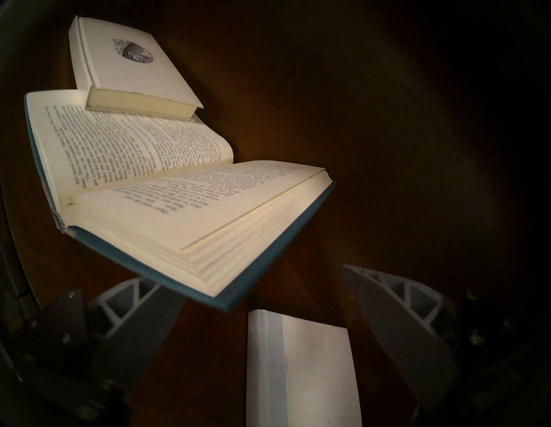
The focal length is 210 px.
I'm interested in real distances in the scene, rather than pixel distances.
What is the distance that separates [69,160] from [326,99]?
0.899 feet

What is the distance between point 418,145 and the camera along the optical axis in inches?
8.67

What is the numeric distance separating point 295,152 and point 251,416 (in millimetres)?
304

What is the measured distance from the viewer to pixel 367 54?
21.4 cm

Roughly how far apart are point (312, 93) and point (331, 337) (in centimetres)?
33.7

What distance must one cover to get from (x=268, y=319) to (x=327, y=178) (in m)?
0.179

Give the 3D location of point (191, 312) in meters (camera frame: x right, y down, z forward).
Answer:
(-0.077, 0.096, 0.192)

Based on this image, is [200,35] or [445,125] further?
[200,35]

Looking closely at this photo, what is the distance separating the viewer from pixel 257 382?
0.591 feet

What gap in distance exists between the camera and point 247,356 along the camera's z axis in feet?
0.672

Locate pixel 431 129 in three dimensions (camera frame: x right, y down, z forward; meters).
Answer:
(0.179, -0.092, 0.209)

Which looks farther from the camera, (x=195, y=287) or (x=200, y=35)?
(x=200, y=35)

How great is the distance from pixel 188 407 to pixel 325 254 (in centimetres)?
24.6

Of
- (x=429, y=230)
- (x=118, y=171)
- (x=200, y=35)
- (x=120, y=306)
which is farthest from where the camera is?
(x=200, y=35)

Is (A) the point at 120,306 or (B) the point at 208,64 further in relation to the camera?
(B) the point at 208,64

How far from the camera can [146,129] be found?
0.738ft

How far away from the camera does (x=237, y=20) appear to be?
0.872 feet

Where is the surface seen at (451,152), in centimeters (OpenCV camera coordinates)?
(20.3, -6.7, 20.6)

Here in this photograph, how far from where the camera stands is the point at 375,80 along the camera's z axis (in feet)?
0.722

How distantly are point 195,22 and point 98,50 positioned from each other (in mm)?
173

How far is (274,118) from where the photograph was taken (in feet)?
0.942

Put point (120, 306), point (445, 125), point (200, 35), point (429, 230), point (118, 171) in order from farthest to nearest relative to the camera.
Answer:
point (200, 35) → point (429, 230) → point (445, 125) → point (118, 171) → point (120, 306)

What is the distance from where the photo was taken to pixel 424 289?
0.073m
